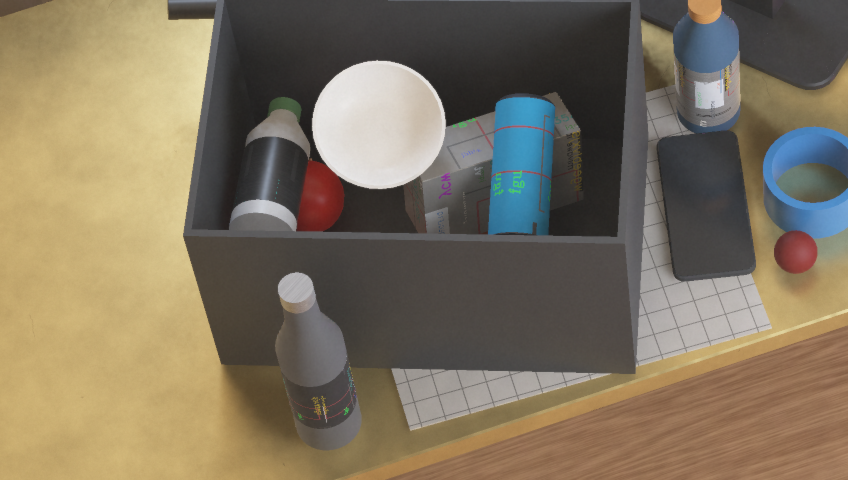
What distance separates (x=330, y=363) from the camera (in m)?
2.754

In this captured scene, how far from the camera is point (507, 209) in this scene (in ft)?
9.163

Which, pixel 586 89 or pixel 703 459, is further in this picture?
pixel 703 459

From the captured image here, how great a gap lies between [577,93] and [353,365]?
0.328m

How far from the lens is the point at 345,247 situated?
2735 millimetres

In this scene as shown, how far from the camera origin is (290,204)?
9.391ft

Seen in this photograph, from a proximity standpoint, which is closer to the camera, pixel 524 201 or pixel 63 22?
pixel 524 201

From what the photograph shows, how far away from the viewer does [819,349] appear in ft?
12.658

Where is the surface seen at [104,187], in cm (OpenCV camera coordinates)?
(-30.5, -5.0, 304.7)

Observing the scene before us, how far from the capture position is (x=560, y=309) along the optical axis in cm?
279.3

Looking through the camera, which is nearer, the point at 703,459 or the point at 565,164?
the point at 565,164

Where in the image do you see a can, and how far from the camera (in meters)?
(522, 165), 2.801 meters

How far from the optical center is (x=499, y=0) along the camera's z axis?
284.4 cm

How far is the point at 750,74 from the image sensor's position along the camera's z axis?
3.045 m

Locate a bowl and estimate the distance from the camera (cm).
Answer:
(378, 124), 285.0 cm

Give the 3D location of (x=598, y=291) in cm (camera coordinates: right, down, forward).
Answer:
(15.1, 4.5, 276.3)

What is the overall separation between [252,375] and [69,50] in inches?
16.78

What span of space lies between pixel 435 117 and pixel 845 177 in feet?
1.344

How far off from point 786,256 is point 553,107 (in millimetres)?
259
